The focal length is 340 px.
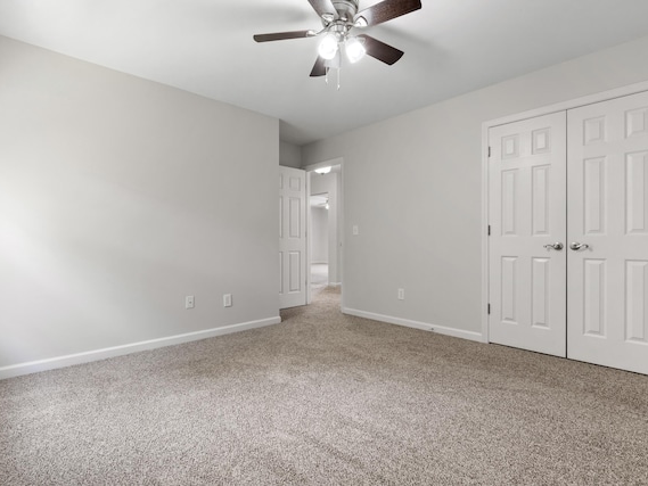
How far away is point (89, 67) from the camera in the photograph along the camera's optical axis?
112 inches

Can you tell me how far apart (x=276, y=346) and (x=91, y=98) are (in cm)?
268

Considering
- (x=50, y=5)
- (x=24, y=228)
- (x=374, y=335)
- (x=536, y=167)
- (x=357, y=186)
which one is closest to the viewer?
(x=50, y=5)

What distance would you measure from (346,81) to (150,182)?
6.75 ft

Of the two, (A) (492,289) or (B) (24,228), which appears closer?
(B) (24,228)

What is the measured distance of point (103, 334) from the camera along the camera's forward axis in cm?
292

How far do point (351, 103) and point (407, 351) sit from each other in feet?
8.54

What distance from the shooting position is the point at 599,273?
107 inches

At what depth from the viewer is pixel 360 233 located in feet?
15.0

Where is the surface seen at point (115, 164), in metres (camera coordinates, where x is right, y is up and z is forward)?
(-1.83, 0.69, 2.99)

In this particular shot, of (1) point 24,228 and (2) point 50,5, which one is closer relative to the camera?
(2) point 50,5

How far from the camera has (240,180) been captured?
3.86 m

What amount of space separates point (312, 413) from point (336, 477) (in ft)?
1.79

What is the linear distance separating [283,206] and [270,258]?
114cm

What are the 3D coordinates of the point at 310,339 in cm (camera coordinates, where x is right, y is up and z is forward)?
(-14, -98, 346)

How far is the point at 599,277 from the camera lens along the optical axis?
2717mm

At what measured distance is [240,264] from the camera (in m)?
3.87

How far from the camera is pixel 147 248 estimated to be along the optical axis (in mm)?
3167

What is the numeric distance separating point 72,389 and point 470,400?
2.60 m

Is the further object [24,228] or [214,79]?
[214,79]

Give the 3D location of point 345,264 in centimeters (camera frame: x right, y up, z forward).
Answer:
(30, -30, 473)

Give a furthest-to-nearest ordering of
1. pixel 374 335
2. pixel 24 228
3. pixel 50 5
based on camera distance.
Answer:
pixel 374 335, pixel 24 228, pixel 50 5

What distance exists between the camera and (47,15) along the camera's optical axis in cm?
226
